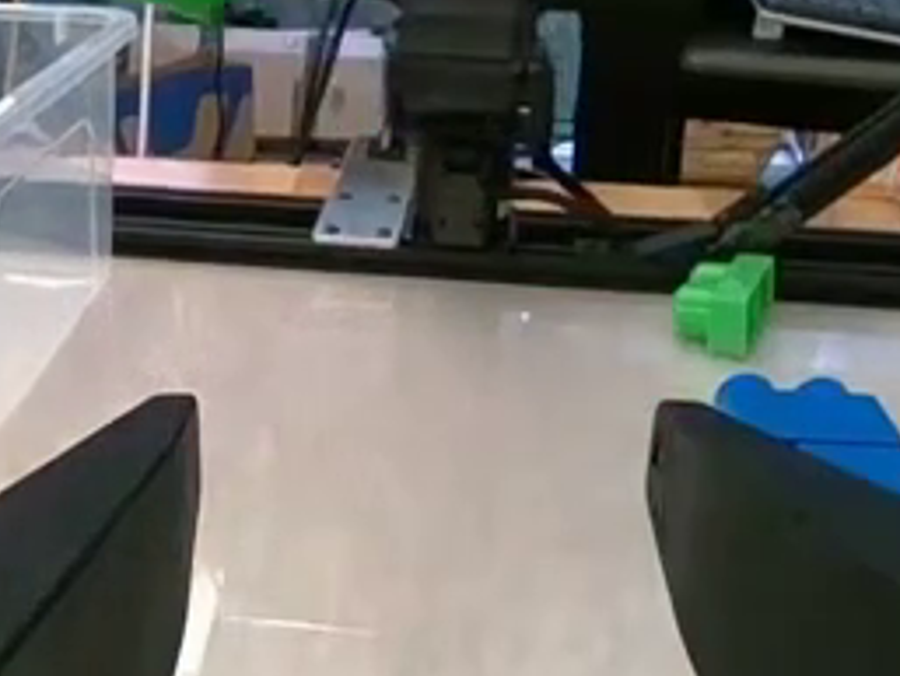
**Which way does the two-stud blue block @ 828,418 have to go in the picture to reach the green block @ 726,295? Up or down?**
Up

**Is the green block @ 726,295 wider than 20 millimetres across?**
Yes

**Which side of the image should the green block @ 726,295 move toward to become horizontally centred?**
Left

**Horizontally speaking, does the two-stud blue block @ 828,418 need to move left or right to be in the middle of the image?**
Left

